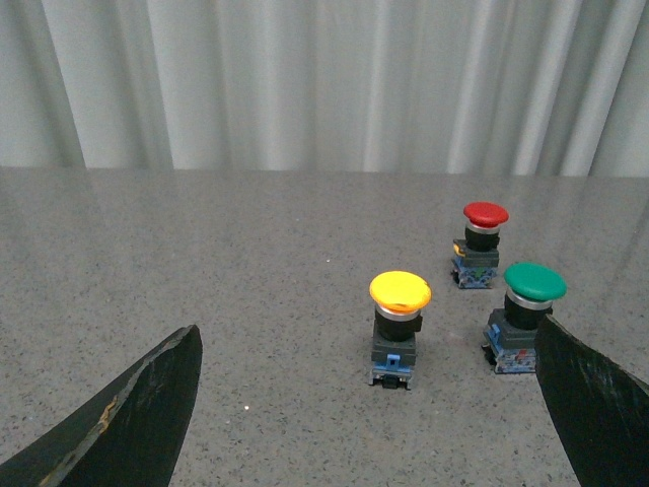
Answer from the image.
green button pixel: (526, 320)
pixel of the red button: (479, 247)
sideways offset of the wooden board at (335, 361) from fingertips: Wooden board not found
depth to the yellow button: 10.3 inches
